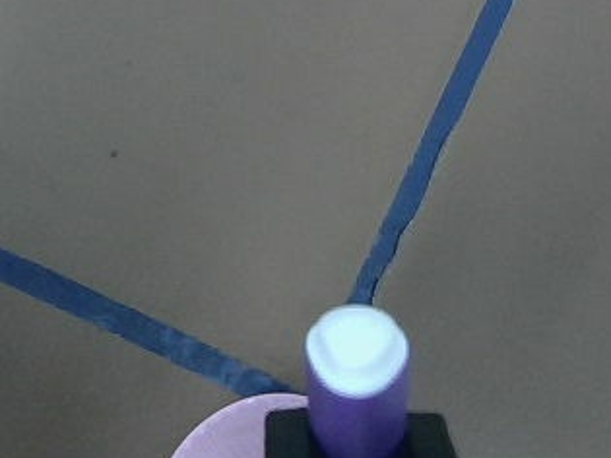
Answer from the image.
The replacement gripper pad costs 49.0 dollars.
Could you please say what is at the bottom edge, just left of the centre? A pale pink rounded object
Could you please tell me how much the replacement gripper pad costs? 49.0 dollars
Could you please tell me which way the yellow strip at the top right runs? The strip at the top right is actually blue, and it slants down towards the bottom centre.
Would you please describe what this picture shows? A purple cylinder with a pale top stands between dark gripper parts at the bottom, beside a pale pink rounded object, over a grey-brown surface with two blue strips.
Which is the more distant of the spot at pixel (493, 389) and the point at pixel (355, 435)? The spot at pixel (493, 389).
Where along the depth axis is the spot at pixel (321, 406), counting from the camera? ~138 millimetres.
